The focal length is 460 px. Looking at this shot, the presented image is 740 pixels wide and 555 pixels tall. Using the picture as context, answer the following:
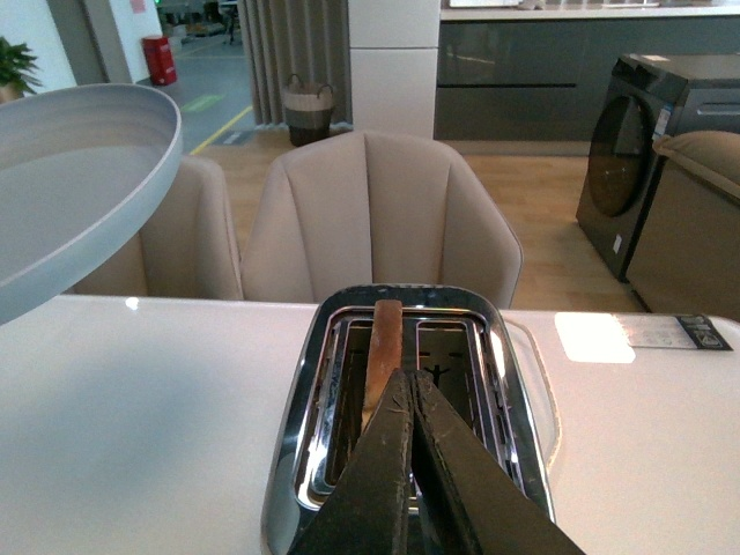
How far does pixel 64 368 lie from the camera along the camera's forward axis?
60.2cm

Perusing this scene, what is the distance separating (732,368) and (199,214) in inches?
31.78

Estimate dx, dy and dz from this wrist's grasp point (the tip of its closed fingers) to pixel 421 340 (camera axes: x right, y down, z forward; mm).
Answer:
(33, 23, 265)

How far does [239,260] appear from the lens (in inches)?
30.55

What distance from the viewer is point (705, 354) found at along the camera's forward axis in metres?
0.61

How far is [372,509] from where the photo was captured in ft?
0.20

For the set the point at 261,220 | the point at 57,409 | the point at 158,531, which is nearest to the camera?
the point at 158,531

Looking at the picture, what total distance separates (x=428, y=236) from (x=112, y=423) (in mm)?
591

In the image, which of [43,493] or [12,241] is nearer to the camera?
[12,241]

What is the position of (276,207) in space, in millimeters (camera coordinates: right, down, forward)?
(-161, -129, 794)

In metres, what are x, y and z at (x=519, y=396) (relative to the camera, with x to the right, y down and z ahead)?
(0.096, 0.073, 0.293)

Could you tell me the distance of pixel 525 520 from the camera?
61mm

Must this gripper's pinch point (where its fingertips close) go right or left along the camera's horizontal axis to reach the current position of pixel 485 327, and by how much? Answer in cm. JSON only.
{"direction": "right", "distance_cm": 8.0}

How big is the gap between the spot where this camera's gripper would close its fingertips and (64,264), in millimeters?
134

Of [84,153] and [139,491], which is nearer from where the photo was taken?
[84,153]

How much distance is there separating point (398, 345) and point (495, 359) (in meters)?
0.08

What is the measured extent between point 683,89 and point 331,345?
189.7 centimetres

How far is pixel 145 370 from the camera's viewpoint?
0.60 meters

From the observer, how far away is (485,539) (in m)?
0.06

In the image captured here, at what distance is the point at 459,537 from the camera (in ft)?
0.21

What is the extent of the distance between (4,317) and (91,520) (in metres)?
0.38

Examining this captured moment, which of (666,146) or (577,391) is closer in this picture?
(577,391)

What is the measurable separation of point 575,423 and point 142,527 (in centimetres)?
45.7

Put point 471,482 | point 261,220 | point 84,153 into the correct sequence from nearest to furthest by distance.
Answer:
1. point 471,482
2. point 84,153
3. point 261,220

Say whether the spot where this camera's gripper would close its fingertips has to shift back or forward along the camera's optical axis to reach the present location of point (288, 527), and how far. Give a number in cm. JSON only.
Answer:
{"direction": "forward", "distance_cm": 12.2}

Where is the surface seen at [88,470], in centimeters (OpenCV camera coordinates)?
(-29.4, 19.6, 47.5)

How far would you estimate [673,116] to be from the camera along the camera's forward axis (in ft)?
5.58
